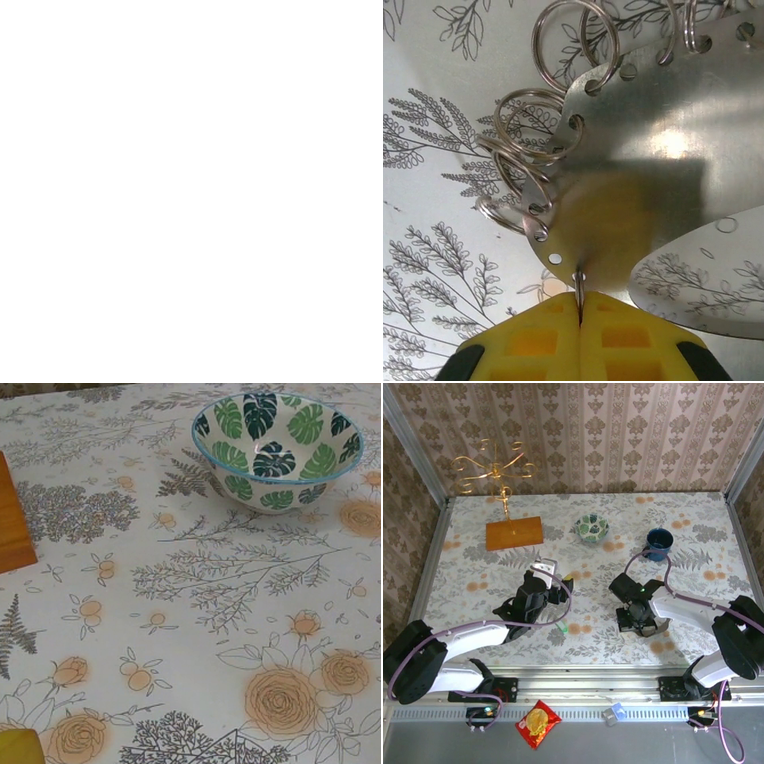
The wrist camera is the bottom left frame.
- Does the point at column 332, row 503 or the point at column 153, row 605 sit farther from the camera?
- The point at column 332, row 503.
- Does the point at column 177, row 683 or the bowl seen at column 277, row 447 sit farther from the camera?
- The bowl seen at column 277, row 447.
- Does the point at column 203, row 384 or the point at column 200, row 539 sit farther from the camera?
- The point at column 203, row 384.
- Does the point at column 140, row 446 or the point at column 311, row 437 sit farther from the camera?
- The point at column 140, row 446.
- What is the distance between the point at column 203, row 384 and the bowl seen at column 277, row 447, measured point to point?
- 0.168 m.
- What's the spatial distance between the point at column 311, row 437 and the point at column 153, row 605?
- 0.192 m.
